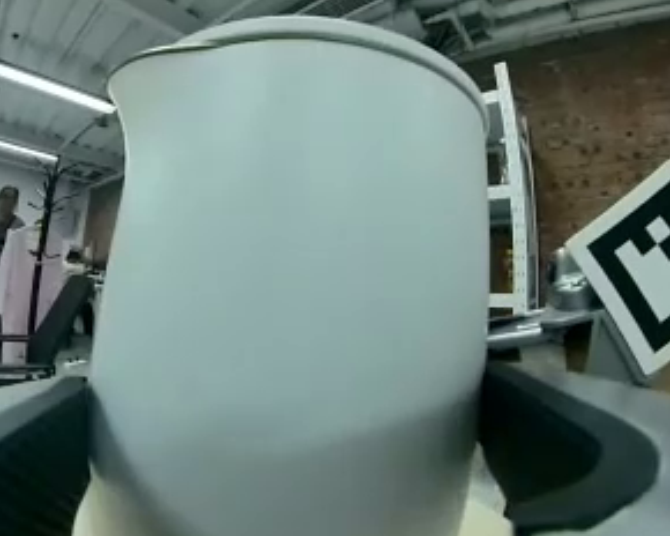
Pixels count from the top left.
For the surface at (373,373) and the surface at (493,121), whose distance to the camera is larger?
=> Farther: the surface at (493,121)
How far is the surface at (88,84) from me, looking through this camera? Measure in meters.
=> Somewhere near 2.81 m.
Any idea how far the surface at (88,84) is from the surface at (373,373)? Measure in meters.
=> Just about 4.24 m.
Is the separation between the surface at (179,28) and the camera under 4.4 m? Yes or no?
=> yes
How far back from the lens is the surface at (21,255)? Measure in meters.
=> It's about 1.71 m away.
